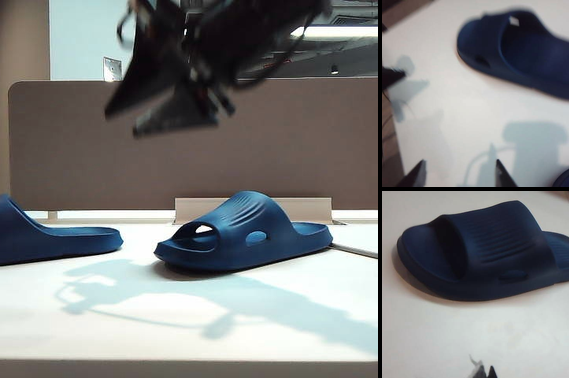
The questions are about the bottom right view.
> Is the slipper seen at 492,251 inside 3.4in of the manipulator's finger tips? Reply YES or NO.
NO
